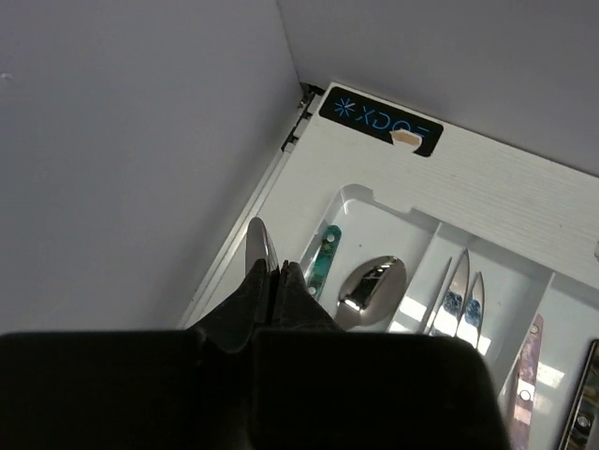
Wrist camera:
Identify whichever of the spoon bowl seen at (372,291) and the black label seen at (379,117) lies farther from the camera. The black label
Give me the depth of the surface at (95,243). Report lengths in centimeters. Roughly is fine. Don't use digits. Twenty-three centimetres
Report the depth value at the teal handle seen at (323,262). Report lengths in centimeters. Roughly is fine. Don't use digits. Thirty-one centimetres
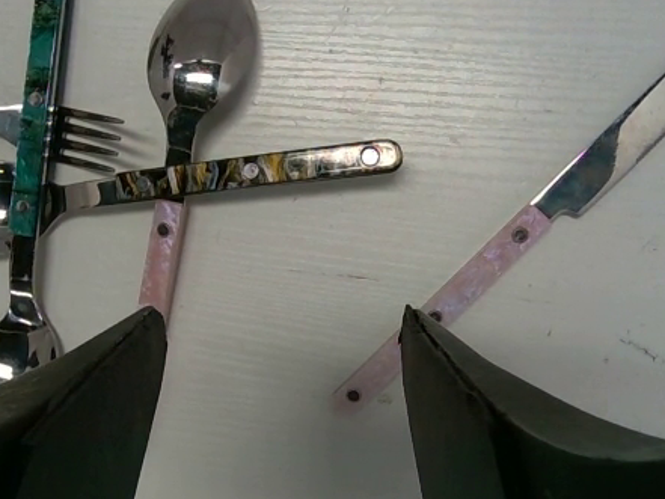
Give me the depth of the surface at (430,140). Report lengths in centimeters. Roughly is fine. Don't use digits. Twenty-four centimetres
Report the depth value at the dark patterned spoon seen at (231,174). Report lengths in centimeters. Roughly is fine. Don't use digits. Twenty-three centimetres
